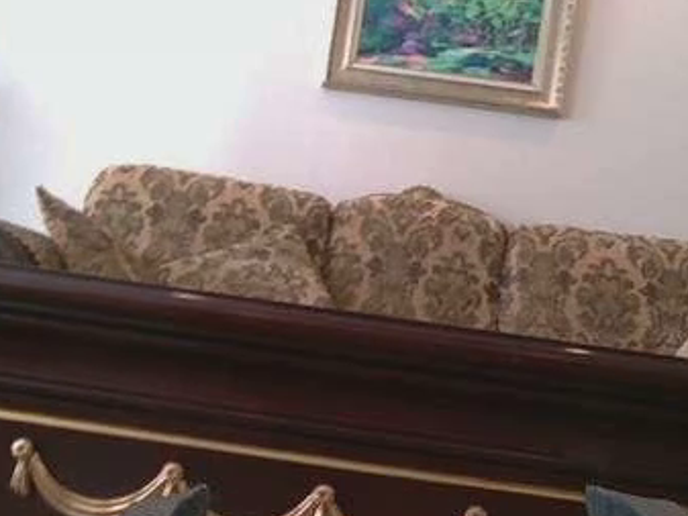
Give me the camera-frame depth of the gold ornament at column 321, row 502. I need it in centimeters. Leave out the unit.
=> 55.1
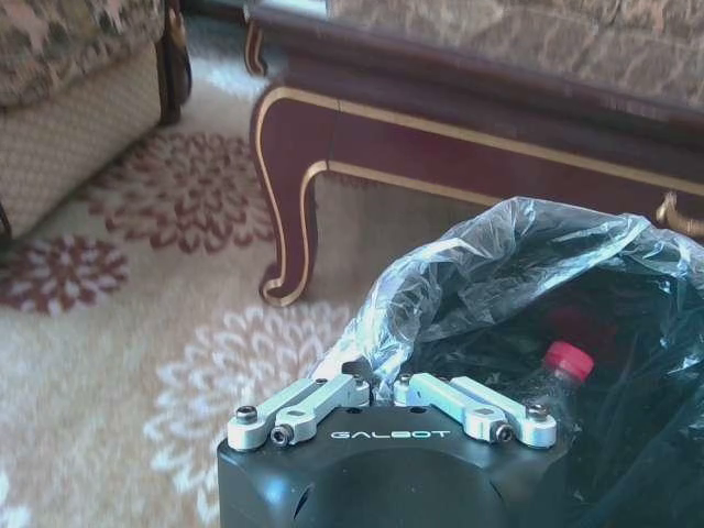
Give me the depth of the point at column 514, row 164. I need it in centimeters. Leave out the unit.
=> 61.5
